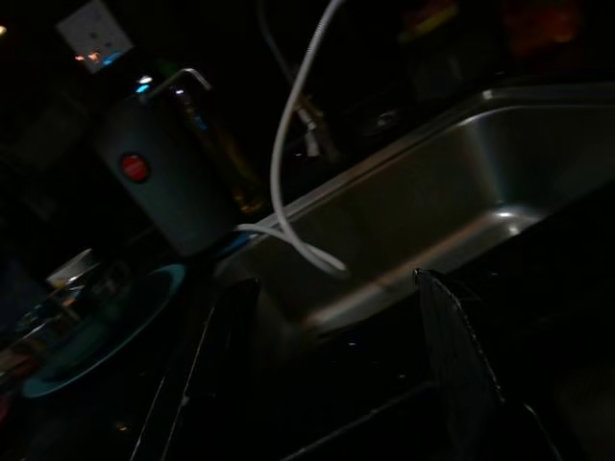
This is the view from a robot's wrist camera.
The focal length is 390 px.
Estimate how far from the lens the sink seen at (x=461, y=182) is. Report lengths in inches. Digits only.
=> 21.1
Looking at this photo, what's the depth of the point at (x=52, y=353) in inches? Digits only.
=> 15.0
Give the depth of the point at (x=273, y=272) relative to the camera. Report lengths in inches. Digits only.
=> 21.0
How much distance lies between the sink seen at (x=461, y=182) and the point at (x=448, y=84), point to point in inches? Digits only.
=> 6.6
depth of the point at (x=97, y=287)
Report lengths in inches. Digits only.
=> 15.8
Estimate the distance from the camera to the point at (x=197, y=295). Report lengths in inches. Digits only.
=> 18.3
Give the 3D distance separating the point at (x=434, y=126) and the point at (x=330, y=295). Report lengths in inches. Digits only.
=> 10.8
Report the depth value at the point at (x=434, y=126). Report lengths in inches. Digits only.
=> 20.4
